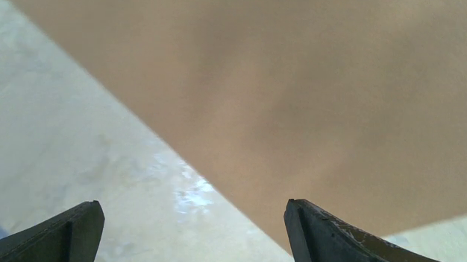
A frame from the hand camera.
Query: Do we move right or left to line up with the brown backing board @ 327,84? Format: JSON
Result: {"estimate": "right"}
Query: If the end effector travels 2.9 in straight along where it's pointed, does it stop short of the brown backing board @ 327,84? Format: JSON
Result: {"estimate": true}
